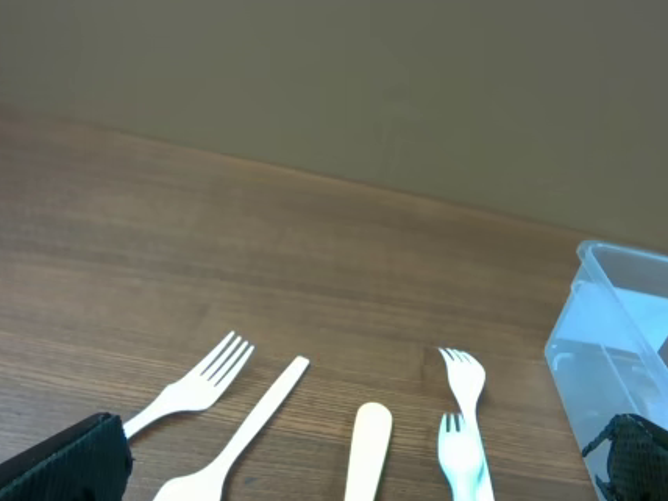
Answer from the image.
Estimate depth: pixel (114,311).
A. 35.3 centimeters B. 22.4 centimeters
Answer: A.
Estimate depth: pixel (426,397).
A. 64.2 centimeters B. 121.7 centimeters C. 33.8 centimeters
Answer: C.
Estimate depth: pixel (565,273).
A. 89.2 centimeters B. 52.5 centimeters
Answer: B.
